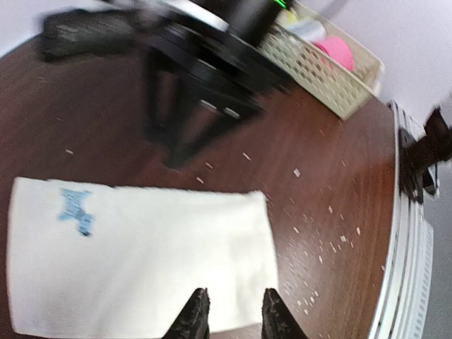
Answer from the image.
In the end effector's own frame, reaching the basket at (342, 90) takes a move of 177 mm right, 75 mm up and 309 mm forward.
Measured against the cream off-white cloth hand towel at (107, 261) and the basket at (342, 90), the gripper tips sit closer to the cream off-white cloth hand towel.
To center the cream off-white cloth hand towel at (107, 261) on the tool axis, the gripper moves 110 mm left and 54 mm down.
